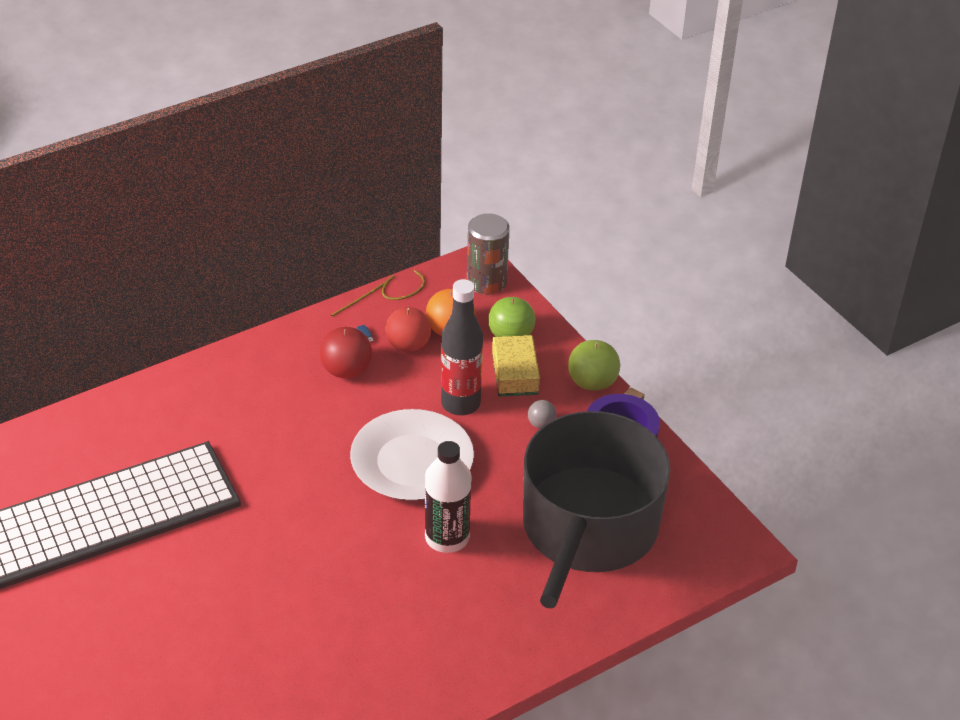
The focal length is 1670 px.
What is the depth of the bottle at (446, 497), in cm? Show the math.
Real span ≈ 6.0 cm
Edges: (425, 497), (470, 497)
Span in pixels = 470 - 425 = 45 px
Distance from the camera = focal length * real span / span in pixels = 1670 * 6.0 / 45 = 222.7 cm
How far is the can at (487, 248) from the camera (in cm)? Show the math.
Real span ≈ 13.3 cm
Edges: (485, 294), (489, 213)
Span in pixels = sqrt((489 - 485)^2 + (294 - 213)^2) = 81 px
Distance from the camera = focal length * real span / span in pixels = 1670 * 13.3 / 81 = 274.2 cm
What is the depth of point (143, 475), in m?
2.371
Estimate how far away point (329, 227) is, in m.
2.824
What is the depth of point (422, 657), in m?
2.177
